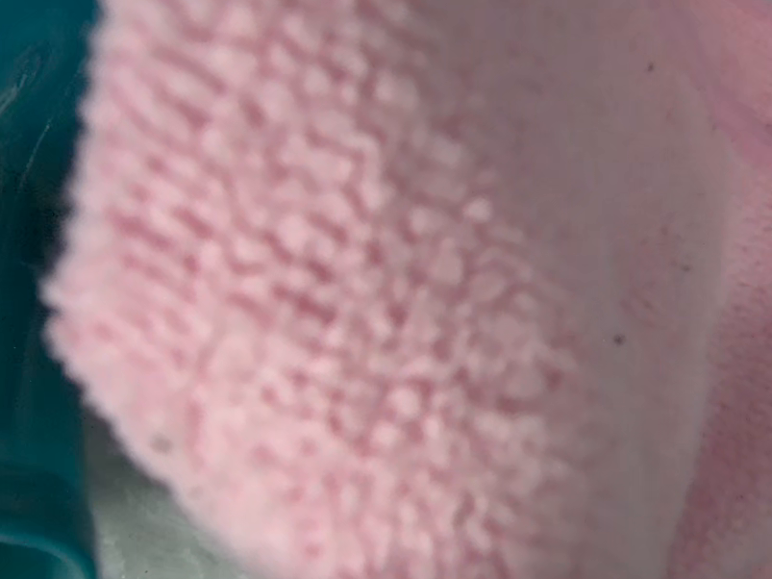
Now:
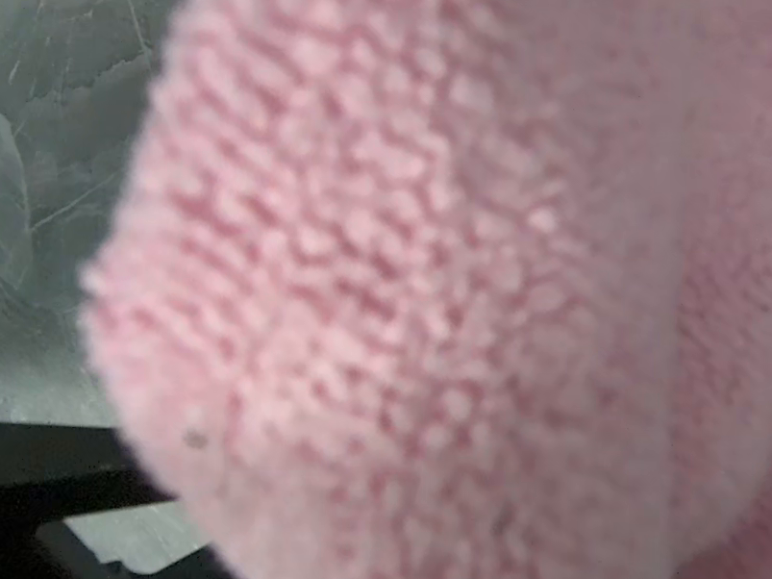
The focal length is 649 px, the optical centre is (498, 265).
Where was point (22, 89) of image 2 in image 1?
out of view
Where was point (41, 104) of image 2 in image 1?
out of view
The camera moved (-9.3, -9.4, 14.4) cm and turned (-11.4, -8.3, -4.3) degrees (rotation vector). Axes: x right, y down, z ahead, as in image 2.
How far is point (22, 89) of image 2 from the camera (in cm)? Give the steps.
Same point in image 1: out of view, so can't triangulate
Depth ≈ 28.1 cm
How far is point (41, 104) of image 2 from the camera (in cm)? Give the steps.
Same point in image 1: out of view, so can't triangulate
Depth ≈ 27.5 cm
